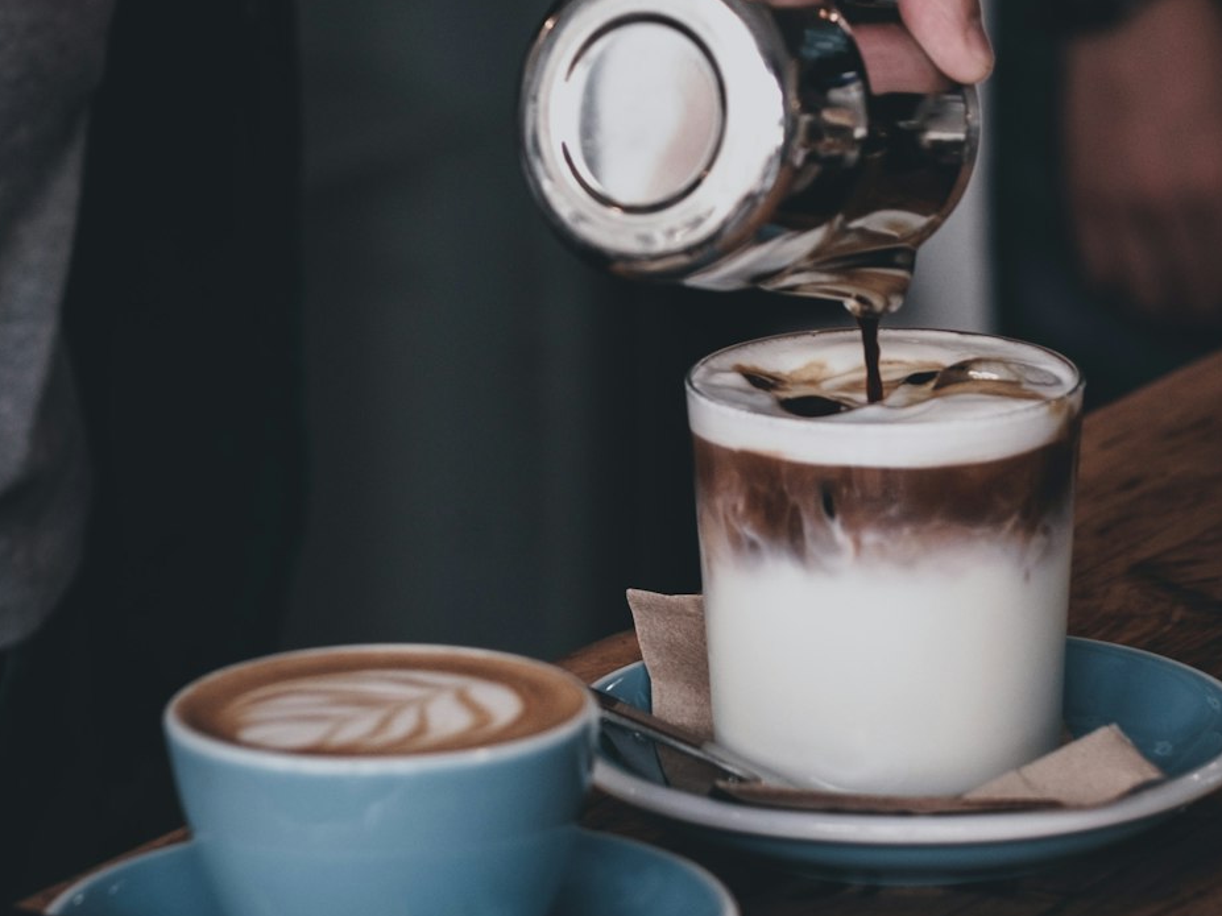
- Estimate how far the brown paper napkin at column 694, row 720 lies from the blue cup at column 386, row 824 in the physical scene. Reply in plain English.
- About 0.21 metres apart.
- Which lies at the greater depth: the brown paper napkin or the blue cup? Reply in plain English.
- It's the brown paper napkin.
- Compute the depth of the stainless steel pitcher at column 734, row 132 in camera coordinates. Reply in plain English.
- About 1.20 metres.
